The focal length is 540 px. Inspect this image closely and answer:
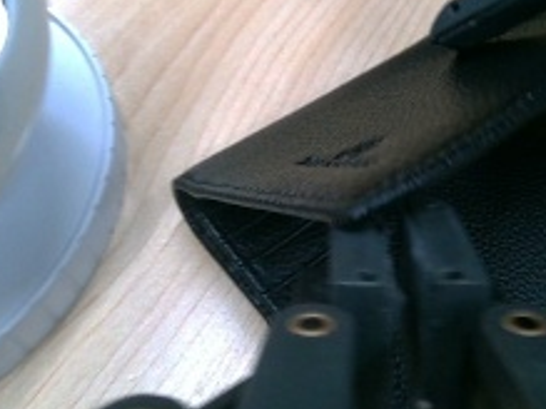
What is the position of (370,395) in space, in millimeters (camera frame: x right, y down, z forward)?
(14, 27, 76)

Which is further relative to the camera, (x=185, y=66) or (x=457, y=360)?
(x=185, y=66)

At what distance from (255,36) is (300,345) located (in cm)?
16.9

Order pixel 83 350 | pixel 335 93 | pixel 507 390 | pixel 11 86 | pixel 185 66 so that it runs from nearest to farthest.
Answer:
pixel 507 390
pixel 11 86
pixel 83 350
pixel 335 93
pixel 185 66

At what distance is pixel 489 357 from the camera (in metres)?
0.065

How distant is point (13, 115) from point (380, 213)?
0.265 feet

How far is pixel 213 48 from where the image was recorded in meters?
0.210

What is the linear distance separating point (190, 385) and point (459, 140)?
0.098 metres

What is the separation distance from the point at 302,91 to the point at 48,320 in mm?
113

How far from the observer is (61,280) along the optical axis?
0.151 m

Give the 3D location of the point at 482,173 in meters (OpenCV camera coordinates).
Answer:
(0.067, -0.010, 0.167)

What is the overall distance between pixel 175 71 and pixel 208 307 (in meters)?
0.092

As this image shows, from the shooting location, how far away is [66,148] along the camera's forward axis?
16.9 cm

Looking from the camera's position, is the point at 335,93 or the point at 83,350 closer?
the point at 83,350

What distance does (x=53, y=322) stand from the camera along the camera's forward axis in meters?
0.154

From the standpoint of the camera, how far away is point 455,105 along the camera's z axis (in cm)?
11.3

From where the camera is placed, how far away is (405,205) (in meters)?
0.091

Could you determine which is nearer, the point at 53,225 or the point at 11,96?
the point at 11,96

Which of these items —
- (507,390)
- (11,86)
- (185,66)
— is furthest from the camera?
(185,66)

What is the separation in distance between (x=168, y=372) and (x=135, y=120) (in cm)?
8.7

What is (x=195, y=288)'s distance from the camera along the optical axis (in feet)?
0.530

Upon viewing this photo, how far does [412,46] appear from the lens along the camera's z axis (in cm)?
19.6

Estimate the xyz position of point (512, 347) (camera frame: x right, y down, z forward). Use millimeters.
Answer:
(29, 18, 63)
